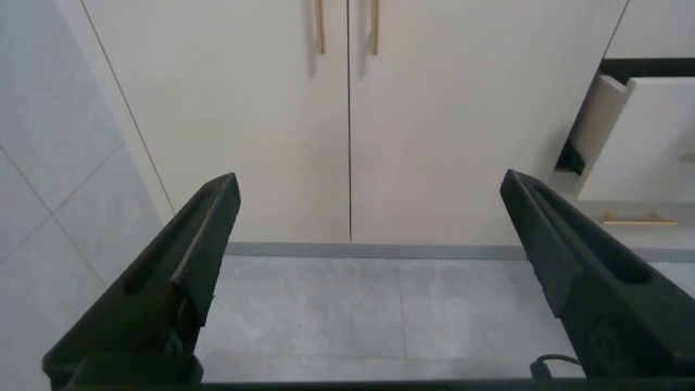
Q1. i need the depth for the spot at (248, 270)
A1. 97.2 cm, roughly.

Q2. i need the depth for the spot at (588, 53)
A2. 57.4 cm, roughly.

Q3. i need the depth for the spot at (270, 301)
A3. 90.1 cm, roughly.

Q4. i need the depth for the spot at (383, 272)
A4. 96.5 cm, roughly.

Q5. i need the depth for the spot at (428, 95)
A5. 62.9 cm, roughly.

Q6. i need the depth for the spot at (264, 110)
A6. 65.4 cm, roughly.

